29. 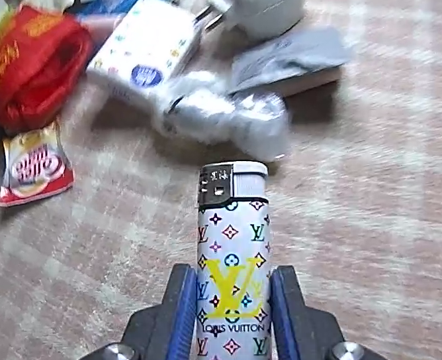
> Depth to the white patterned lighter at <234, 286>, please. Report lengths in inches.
About 4.6 inches from the camera.
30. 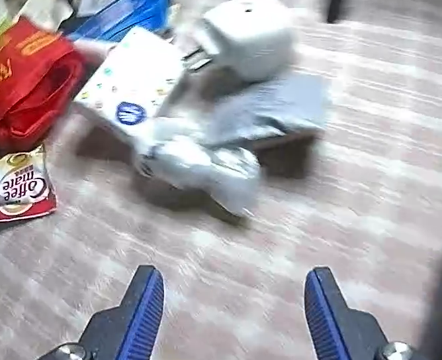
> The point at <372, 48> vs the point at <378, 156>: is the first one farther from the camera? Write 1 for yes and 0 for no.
1
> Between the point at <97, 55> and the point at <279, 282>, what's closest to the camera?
It looks like the point at <279, 282> is nearer.
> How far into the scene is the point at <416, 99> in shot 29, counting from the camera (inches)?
8.6 inches from the camera.
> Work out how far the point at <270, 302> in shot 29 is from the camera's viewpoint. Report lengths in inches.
About 4.7 inches.
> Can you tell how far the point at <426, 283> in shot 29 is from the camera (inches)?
The camera is 6.7 inches from the point at <426, 283> in shot 29.
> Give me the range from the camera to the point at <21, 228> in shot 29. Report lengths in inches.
Looks like 10.2 inches.
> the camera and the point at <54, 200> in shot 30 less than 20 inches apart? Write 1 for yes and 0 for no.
1
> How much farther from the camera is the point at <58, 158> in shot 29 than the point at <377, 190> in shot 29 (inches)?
2.9 inches, approximately.
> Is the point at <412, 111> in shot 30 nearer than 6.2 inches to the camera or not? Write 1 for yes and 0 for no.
0
